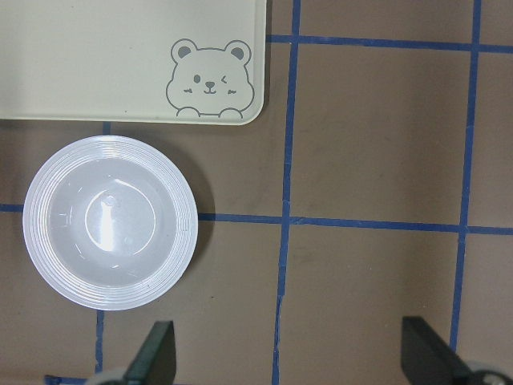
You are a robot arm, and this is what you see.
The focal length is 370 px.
Would someone who claims the tray near (120, 60) lies left of the image centre be mistaken?
No

Compared with the left side of the image, does the right side show more or less of the plate near (111, 214)?
Less

